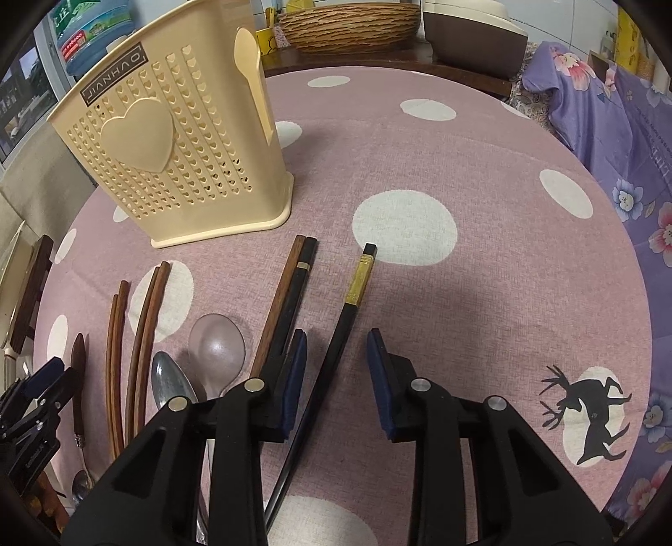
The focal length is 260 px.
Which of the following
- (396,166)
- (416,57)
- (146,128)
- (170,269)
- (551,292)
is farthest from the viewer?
(416,57)

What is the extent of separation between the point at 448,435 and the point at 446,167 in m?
0.201

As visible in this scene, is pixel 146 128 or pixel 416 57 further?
pixel 416 57

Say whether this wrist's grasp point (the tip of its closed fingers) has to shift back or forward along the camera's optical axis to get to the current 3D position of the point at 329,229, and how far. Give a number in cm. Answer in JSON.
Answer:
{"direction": "forward", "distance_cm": 4.0}

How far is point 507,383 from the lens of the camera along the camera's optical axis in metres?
0.104

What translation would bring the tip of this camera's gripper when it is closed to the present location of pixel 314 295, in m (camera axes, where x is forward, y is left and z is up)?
(0.016, 0.013, 0.022)

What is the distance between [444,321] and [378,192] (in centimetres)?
10.4

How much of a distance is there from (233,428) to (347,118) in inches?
11.46

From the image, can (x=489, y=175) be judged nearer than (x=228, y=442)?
No

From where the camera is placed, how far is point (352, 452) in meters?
0.100

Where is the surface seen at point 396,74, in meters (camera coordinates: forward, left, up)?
(0.339, -0.102, 0.335)

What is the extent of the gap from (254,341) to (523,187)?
0.786 feet

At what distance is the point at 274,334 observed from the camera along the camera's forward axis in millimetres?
130

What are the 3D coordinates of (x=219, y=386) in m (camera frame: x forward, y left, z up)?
(0.120, 0.064, -0.063)

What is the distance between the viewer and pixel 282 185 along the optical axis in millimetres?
174

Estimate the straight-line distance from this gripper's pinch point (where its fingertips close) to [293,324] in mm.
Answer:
27

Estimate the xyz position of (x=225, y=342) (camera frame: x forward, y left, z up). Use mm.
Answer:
(125, 59, -38)

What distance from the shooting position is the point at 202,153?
0.119 m

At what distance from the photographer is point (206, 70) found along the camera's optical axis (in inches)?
3.03

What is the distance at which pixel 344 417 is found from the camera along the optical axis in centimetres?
11.0

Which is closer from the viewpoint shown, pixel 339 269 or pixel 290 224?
pixel 339 269

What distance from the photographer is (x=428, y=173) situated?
0.620 ft

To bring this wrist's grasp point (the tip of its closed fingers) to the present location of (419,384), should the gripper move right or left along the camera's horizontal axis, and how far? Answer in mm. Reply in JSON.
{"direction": "right", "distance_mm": 25}

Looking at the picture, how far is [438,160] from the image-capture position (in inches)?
7.76

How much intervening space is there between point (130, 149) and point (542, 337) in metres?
0.264

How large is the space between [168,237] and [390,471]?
0.221 metres

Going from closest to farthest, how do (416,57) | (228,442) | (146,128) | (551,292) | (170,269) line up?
(228,442) → (146,128) → (551,292) → (170,269) → (416,57)
